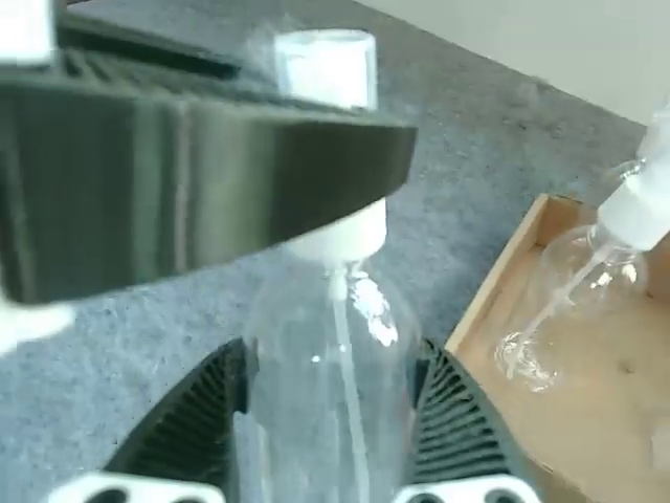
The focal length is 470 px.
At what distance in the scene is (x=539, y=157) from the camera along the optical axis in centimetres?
42.6

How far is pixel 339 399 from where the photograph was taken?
4.49 inches

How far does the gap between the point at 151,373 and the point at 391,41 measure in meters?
0.483

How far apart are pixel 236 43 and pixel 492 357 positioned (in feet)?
1.625

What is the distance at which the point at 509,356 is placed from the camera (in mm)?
281

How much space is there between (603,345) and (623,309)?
0.036 metres

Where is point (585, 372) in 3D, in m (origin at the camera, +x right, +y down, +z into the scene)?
(0.138, 0.070, 0.275)

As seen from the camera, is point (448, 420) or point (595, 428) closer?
point (448, 420)

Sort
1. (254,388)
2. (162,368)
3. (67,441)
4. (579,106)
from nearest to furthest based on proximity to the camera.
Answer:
(254,388), (67,441), (162,368), (579,106)

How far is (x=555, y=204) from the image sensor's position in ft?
1.010

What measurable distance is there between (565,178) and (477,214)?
97mm

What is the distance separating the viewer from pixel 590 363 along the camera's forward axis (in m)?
0.280

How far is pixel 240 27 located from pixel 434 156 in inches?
14.04

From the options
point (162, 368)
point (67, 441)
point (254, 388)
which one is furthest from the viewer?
point (162, 368)

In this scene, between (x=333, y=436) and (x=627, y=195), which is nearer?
(x=333, y=436)

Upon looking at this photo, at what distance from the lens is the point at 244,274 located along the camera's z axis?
325 mm

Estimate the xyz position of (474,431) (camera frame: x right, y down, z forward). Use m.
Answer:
(0.024, 0.034, 0.090)

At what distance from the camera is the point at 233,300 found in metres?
0.308

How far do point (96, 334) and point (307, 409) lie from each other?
8.86 inches

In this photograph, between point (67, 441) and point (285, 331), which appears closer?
point (285, 331)

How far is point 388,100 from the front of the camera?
1.613ft

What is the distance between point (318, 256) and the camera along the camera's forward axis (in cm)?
11.0

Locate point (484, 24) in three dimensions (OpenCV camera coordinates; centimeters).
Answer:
(13.2, -22.1, 46.0)
